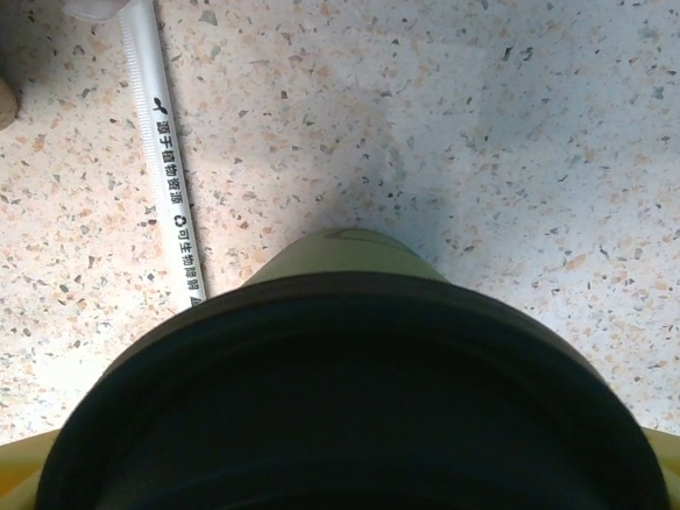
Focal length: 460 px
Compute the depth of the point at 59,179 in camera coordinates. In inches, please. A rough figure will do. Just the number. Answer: 6
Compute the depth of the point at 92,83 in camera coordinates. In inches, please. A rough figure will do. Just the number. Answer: 6
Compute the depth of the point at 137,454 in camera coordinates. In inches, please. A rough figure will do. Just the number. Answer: 2
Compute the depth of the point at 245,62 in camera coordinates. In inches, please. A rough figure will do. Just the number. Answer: 6
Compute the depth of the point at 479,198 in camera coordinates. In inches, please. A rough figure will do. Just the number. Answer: 6
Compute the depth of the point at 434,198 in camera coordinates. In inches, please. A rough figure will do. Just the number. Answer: 6
